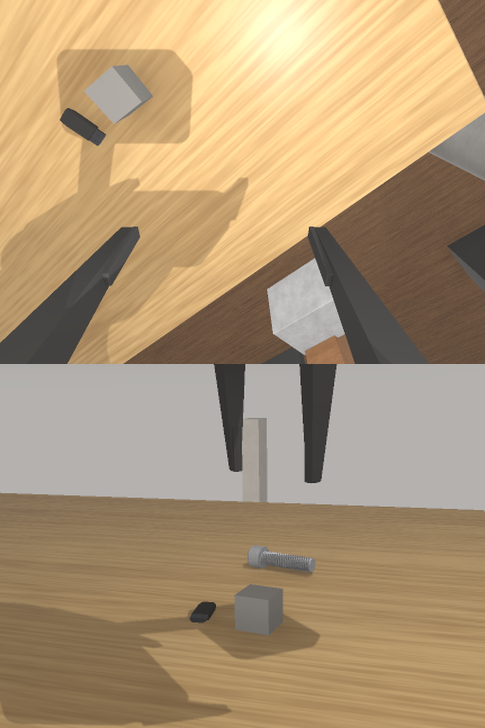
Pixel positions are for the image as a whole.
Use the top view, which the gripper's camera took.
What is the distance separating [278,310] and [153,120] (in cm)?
148.1

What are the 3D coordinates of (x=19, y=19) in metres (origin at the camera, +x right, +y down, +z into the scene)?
(-0.174, -0.126, 0.196)

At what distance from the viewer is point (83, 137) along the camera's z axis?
0.233 metres

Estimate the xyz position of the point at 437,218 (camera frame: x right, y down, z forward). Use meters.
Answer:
(1.090, 0.204, 1.413)

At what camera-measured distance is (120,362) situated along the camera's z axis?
404 mm

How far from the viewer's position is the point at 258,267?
1.043 ft

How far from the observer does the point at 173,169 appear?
25.6 centimetres

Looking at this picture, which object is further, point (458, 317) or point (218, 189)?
point (458, 317)

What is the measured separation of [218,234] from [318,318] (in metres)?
1.289

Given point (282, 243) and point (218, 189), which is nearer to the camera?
point (218, 189)

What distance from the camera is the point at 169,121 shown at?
0.234m

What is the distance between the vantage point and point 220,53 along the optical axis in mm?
210

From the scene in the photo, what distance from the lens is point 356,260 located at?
1540 millimetres

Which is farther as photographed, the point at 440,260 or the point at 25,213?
the point at 440,260

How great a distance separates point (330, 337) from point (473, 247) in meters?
0.941

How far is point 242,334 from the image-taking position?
72.50 inches

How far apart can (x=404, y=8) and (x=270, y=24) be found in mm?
105
